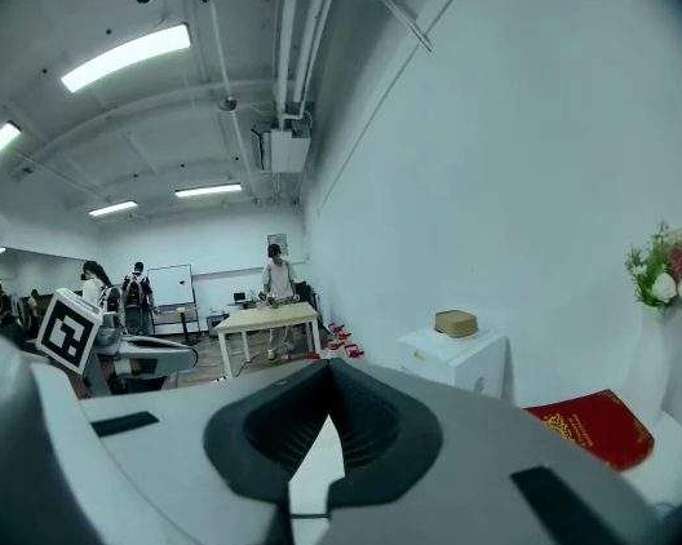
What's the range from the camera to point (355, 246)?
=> About 190.1 centimeters.
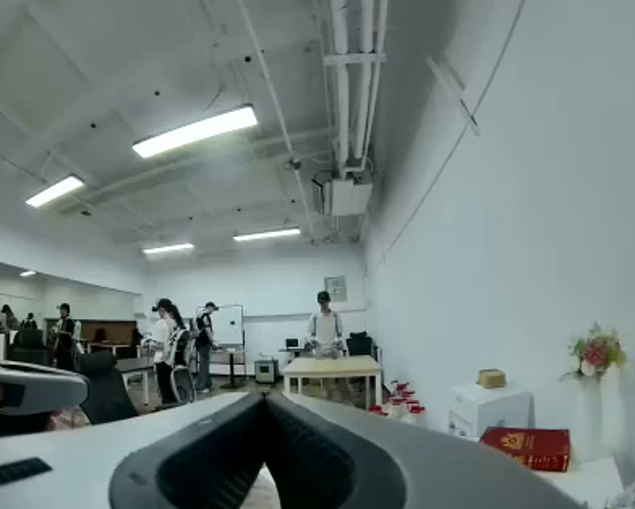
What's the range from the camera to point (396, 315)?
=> About 349.6 centimeters.
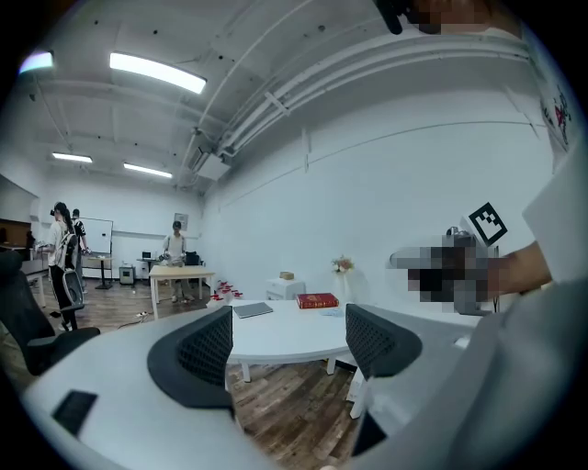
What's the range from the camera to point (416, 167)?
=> About 85.1 centimeters.
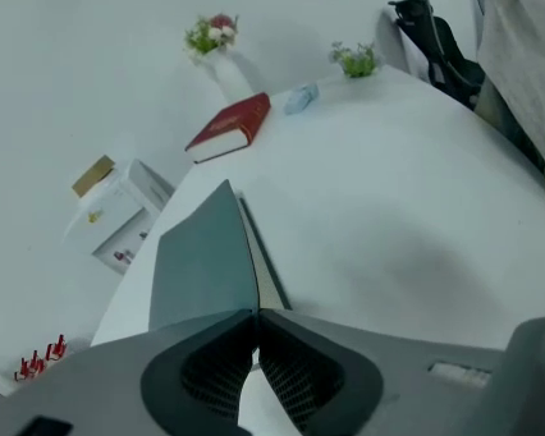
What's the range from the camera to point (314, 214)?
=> About 23.0 centimeters.
